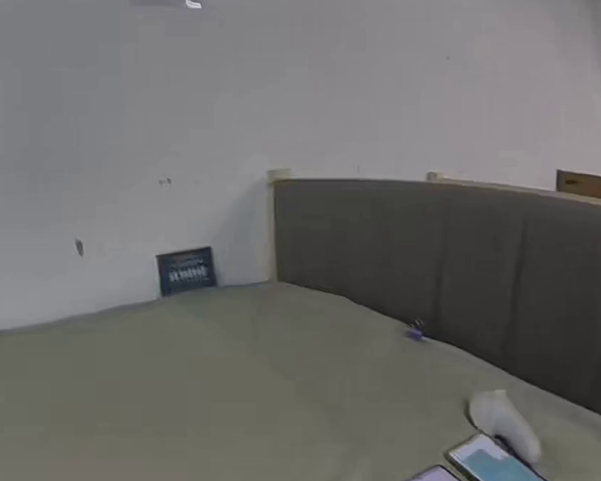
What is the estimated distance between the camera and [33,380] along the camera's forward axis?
585 millimetres

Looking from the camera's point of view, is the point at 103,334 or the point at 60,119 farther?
the point at 60,119

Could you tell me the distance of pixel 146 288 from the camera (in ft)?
3.70

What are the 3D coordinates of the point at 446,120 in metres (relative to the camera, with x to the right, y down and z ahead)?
(0.674, -0.553, 1.780)

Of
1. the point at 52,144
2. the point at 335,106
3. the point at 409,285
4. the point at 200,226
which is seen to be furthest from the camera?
the point at 335,106

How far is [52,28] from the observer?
0.91m

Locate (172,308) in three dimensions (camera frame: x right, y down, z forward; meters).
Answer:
(-0.327, 0.172, 0.993)

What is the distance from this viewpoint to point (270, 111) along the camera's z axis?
1311 mm

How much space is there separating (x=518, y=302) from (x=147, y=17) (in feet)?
3.82

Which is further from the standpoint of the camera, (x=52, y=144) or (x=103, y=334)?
(x=52, y=144)

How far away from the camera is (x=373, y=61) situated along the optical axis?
152.9 cm

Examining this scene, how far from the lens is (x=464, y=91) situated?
6.045ft

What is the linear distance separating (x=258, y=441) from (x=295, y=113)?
44.41 inches

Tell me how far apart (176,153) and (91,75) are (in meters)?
0.34

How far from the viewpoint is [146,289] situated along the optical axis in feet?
3.70

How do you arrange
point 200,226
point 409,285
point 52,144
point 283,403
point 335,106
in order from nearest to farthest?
point 283,403
point 409,285
point 52,144
point 200,226
point 335,106

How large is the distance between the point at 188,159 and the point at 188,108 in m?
0.16

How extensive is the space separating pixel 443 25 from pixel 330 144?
3.098 feet

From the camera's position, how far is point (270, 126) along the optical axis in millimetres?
1314

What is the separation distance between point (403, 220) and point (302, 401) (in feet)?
1.38

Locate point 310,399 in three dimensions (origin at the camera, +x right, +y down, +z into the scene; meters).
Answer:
(0.021, 0.227, 0.561)

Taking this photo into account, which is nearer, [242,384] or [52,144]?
[242,384]

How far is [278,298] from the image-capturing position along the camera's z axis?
101.3 cm
